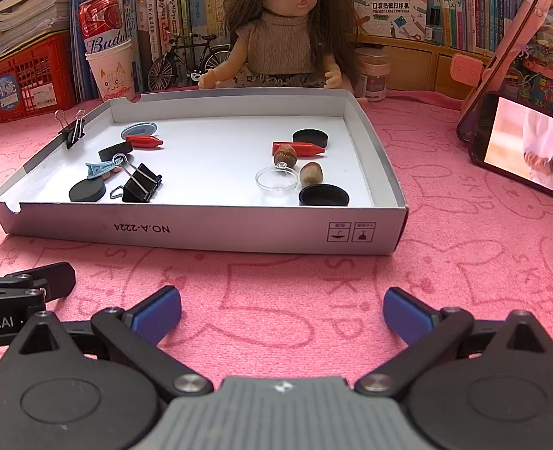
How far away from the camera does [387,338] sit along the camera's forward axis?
0.469 ft

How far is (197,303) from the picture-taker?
16.1cm

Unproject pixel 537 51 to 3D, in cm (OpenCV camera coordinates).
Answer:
(27.3, -17.9, 21.2)

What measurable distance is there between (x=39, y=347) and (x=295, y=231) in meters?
0.136

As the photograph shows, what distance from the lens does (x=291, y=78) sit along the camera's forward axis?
389 mm

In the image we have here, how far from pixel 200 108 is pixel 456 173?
291 millimetres

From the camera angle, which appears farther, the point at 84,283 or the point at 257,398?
the point at 84,283

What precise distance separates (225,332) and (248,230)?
57mm

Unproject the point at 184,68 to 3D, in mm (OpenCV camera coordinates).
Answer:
(-154, -257, 468)

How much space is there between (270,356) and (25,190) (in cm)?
24.9

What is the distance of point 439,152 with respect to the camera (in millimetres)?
295

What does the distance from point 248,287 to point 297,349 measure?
1.77 inches

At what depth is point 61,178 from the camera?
25.8cm

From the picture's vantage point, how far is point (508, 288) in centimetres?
15.8

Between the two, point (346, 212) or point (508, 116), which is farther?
point (508, 116)

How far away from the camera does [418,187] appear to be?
245mm

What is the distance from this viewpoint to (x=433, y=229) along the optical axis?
20.4cm

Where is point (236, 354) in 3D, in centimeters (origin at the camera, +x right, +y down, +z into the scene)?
(-1.9, 6.0, 13.9)

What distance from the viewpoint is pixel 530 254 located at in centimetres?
17.9

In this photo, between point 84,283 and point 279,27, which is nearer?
point 84,283

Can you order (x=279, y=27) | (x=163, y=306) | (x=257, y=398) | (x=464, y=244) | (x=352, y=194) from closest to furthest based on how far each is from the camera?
1. (x=257, y=398)
2. (x=163, y=306)
3. (x=464, y=244)
4. (x=352, y=194)
5. (x=279, y=27)

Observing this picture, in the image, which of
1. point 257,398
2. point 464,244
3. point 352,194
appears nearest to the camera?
point 257,398

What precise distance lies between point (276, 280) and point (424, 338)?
10.8cm
